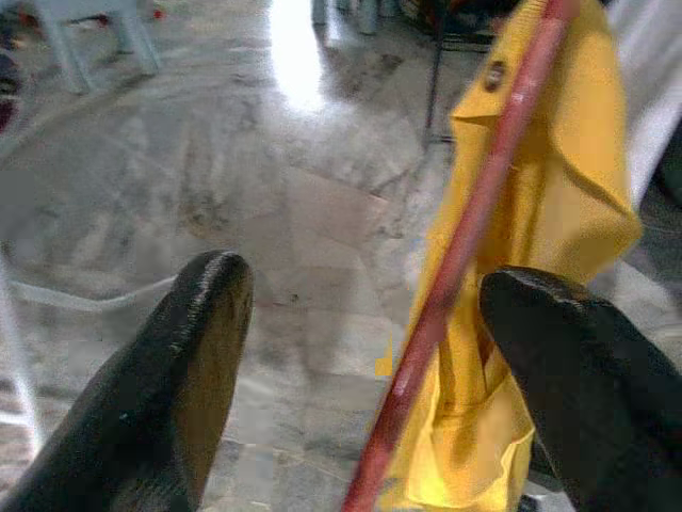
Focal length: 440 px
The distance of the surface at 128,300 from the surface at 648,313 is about forty-six inches.
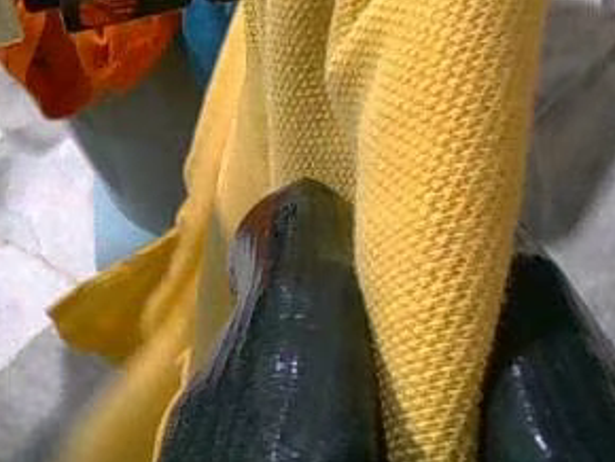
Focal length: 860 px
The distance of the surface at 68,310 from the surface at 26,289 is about thirty-eight inches.
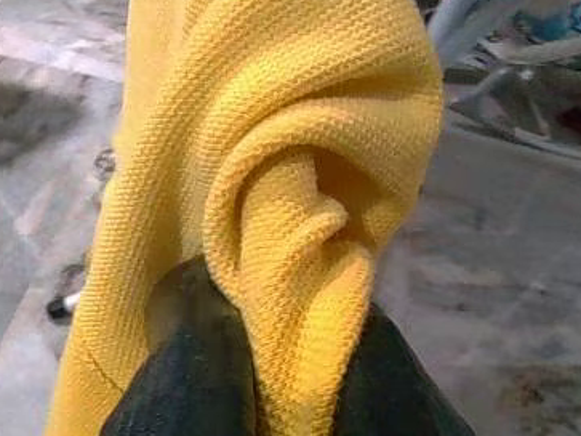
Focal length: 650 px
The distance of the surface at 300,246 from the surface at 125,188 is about one inch.
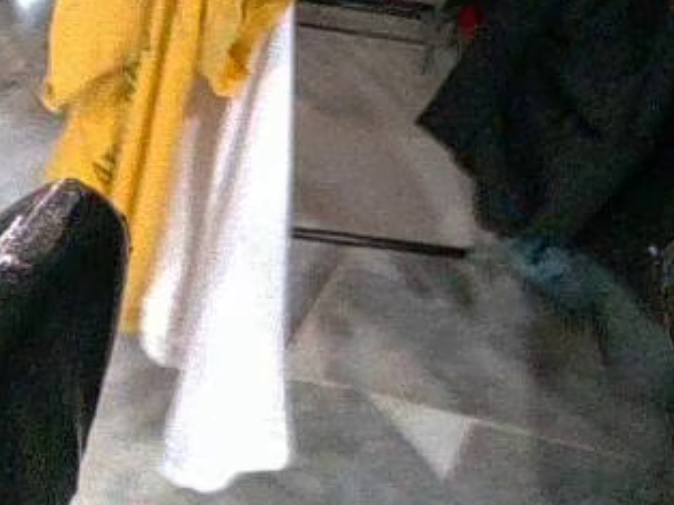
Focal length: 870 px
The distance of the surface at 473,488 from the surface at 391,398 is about six inches.
